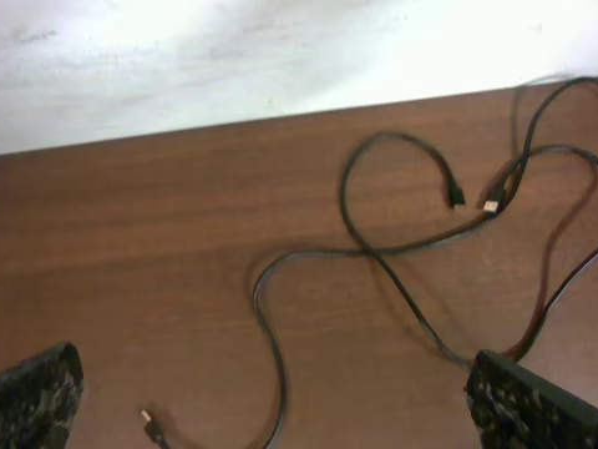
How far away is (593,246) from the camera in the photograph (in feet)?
1.438

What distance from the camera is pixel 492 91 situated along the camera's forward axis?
0.496 m

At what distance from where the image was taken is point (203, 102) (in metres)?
0.448

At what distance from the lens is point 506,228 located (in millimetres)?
445

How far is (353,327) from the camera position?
0.418 meters

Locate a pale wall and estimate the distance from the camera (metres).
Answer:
(196, 50), 0.371 metres

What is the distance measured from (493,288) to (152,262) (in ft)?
1.202

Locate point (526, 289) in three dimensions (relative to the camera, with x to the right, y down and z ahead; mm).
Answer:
(236, 68, 426)

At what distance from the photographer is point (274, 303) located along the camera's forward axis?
42.7 centimetres

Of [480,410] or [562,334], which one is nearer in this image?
[480,410]

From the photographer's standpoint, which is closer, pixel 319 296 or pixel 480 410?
pixel 480 410

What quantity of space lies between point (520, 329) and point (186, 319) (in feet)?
1.126

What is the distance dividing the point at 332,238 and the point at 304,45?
198 mm

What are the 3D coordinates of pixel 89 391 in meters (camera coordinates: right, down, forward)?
(-0.216, 0.171, 0.404)

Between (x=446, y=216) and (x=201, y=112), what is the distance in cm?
30.0

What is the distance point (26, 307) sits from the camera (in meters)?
0.430

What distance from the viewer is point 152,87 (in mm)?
411

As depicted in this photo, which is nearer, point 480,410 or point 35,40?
point 480,410
